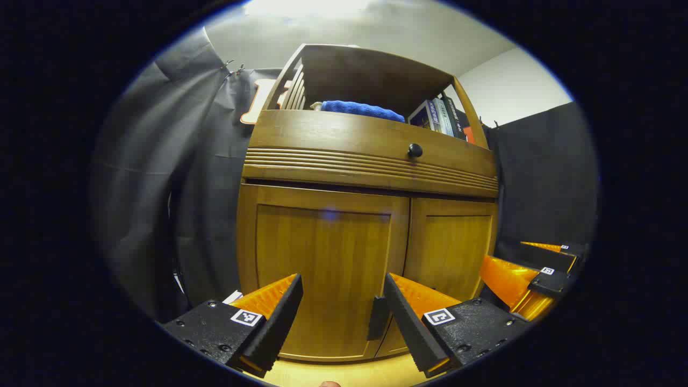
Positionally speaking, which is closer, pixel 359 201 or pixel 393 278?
pixel 393 278

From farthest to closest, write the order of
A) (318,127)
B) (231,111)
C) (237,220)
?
(231,111)
(318,127)
(237,220)

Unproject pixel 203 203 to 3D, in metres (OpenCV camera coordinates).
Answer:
(-0.524, 0.031, 0.483)

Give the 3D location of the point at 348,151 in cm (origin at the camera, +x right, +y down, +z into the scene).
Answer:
(0.7, -8.0, 26.3)

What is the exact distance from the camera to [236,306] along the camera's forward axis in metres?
0.07

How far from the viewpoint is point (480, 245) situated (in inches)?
11.53

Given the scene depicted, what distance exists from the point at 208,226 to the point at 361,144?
2.039 feet

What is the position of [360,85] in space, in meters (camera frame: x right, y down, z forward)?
(0.072, -0.533, 0.584)

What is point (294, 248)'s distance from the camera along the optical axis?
9.28 inches

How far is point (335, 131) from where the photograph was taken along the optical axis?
0.27 metres

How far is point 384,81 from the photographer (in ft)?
1.79

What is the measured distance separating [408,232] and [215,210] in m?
0.64

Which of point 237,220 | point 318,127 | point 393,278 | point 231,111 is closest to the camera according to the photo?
point 393,278

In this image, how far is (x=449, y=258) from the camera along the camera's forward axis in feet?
0.92

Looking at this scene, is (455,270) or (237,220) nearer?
(237,220)

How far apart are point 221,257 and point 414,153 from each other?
2.395 ft

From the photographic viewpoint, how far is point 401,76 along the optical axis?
0.49 meters

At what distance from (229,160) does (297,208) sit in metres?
0.54

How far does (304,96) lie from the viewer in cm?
66.7

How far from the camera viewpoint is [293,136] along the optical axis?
0.829 ft

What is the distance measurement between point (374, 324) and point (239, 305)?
271mm

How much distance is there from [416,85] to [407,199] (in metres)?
0.62

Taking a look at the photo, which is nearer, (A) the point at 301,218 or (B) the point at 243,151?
(A) the point at 301,218
